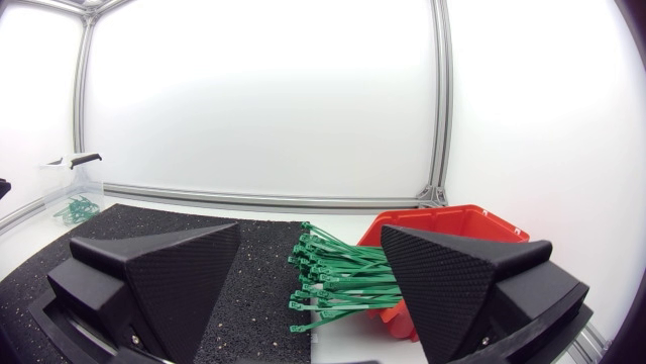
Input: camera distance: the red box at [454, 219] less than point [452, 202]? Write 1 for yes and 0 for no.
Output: 1
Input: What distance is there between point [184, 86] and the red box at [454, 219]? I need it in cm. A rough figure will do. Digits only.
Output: 74
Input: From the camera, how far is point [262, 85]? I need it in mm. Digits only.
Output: 580
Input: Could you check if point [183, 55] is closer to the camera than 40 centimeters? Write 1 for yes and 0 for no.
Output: 0
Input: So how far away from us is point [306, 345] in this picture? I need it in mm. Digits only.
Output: 203
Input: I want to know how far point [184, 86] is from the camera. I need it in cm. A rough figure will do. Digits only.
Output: 57
